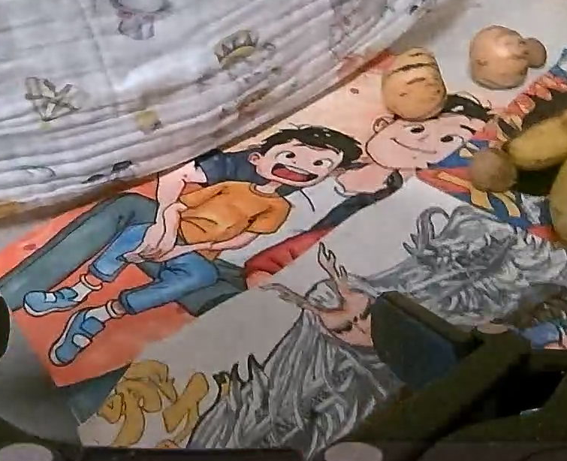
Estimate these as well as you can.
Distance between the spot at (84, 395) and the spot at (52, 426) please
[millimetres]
about 23 millimetres

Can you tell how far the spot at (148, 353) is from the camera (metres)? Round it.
about 0.26 metres

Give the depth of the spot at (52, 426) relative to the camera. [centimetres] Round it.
about 23 centimetres

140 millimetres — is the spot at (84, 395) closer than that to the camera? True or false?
false

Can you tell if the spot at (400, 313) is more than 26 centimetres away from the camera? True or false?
false

